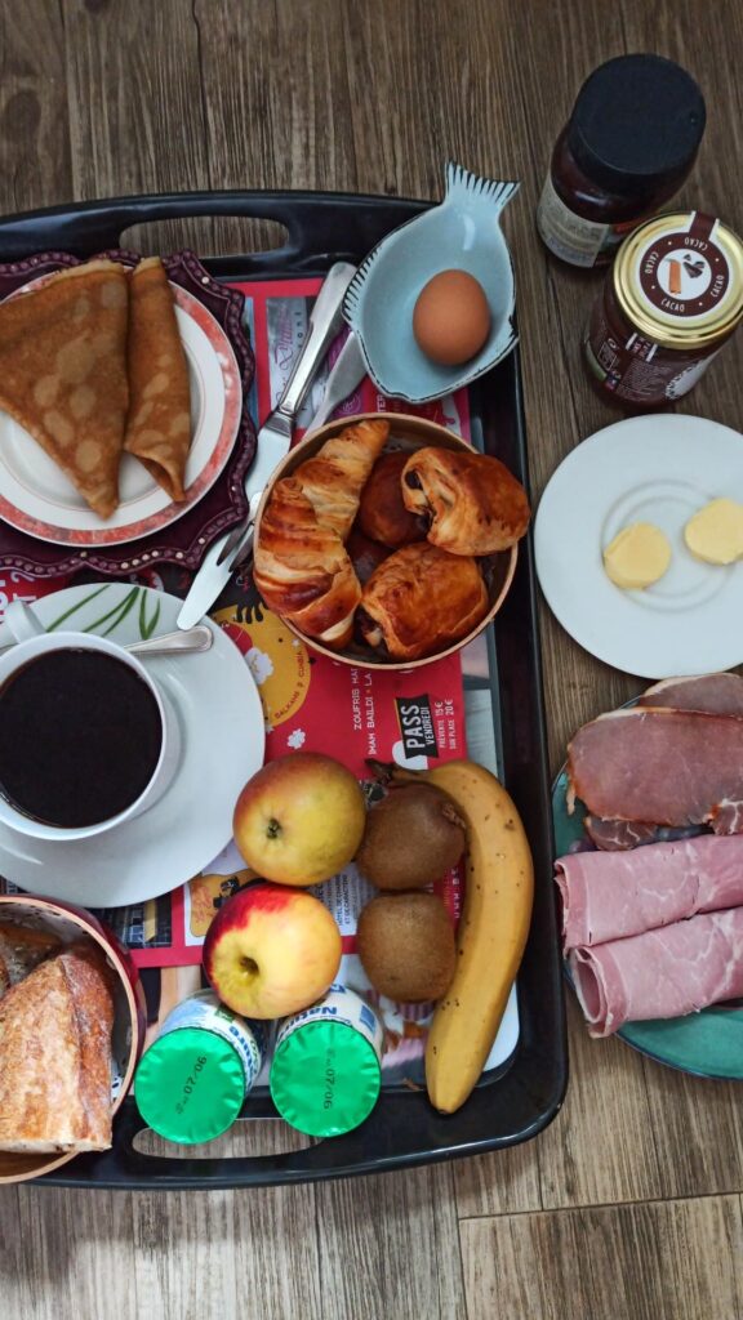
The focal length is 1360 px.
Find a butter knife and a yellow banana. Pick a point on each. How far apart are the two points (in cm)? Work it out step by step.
Butter knife: pixel (270, 444), depth ≈ 79.5 cm
Yellow banana: pixel (480, 930), depth ≈ 77.8 cm
Offset in the image plane ≈ 30.5 cm
Depth offset = 79.5 - 77.8 = 1.7 cm
Straight-line distance = sqrt(offset in the image plane^2 + depth offset^2) = sqrt(30.5^2 + 1.7^2) = 30.5 cm
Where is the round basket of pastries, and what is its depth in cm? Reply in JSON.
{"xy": [388, 540], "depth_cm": 76.3}
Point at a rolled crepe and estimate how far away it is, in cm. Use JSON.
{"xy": [156, 380], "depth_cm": 77.6}
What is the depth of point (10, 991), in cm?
74.3
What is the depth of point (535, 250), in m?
0.849
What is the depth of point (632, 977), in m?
0.793
